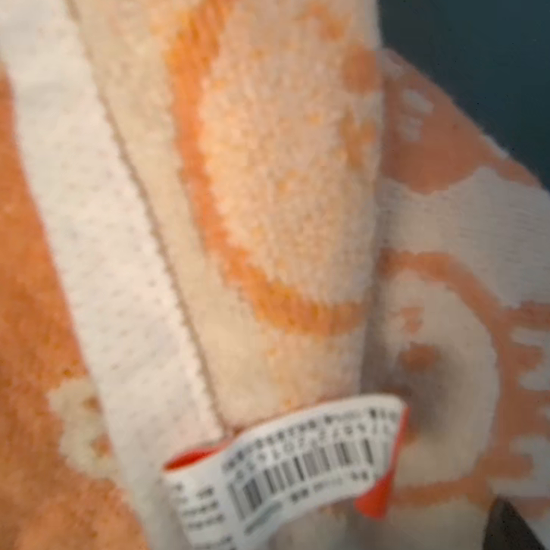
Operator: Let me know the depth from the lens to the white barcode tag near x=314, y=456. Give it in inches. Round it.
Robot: The depth is 3 in.
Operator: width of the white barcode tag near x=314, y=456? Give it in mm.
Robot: I'd estimate 14 mm.
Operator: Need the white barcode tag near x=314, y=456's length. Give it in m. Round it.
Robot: Looks like 0.03 m.
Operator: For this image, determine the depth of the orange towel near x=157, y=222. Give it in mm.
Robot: It's about 64 mm away.
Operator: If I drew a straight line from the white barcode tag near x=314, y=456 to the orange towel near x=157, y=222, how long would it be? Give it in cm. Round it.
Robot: Estimated: 4 cm.
